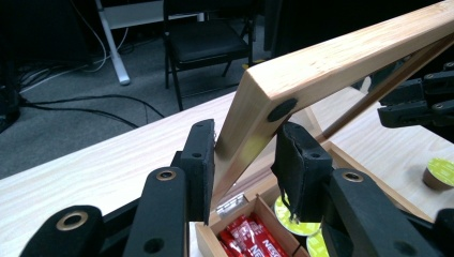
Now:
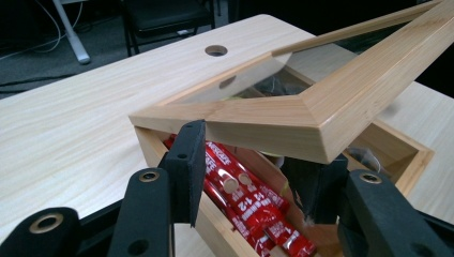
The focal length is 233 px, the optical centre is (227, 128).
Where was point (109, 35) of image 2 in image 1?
[149, 57]
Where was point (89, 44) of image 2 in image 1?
[130, 65]
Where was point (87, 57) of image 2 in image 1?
[127, 78]
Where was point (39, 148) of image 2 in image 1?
hidden
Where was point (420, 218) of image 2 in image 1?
on the gripper
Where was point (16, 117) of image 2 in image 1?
[78, 177]
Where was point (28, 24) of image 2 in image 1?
[81, 48]
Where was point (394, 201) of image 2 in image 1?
on the gripper
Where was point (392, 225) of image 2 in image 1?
on the gripper
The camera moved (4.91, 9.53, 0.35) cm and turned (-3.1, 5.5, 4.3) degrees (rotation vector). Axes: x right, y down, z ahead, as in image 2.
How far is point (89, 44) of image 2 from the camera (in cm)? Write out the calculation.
Same point in image 1: (130, 65)
Lens distortion: small
Without the rotation = (130, 65) rotated by (3.1, -5.5, -4.3) degrees = (95, 57)
Shift in y = 57 - 44 = 13 px
Pixels from centre = 57 - 128 = -71 px
Depth = (focal length × move down - pixels from centre × move ahead) / shift = (233 × 9.53 - (-71) × 0.35) / 13 = (2220.49 - (-24.85)) / 13 = 2245.34 / 13 = 172.7 cm
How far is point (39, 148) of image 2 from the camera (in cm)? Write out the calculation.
Same point in image 1: hidden, so can't triangulate
Depth by eye ≈ 31.2 cm
